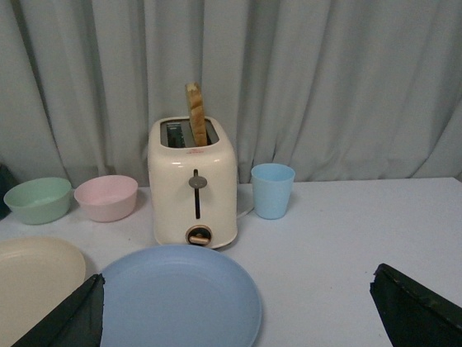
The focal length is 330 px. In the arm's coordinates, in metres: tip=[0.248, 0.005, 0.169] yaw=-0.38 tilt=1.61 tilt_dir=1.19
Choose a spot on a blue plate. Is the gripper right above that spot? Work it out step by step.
Blue plate: pixel (182, 313)
Where the gripper would land: below the picture
Offset right in the picture ≈ -0.036 m
Offset up in the picture ≈ 0.222 m
Picture right, in the arm's axes = (cos(yaw), sin(yaw)) = (cos(-0.38), sin(-0.38)) = (0.929, -0.371)
Picture up, in the arm's axes = (-sin(yaw), cos(yaw)) = (0.371, 0.929)
Move = offset right × picture right + offset up × picture up = -0.036 × (0.929, -0.371) + 0.222 × (0.371, 0.929) = (0.049, 0.220) m
New position = tip + move = (0.248, 0.005) + (0.049, 0.220) = (0.297, 0.225) m
Distance to move = √(0.049² + 0.220²) = 0.225 m
Lined up (within 0.02 m)? 0.225 ≥ 0.02, so no
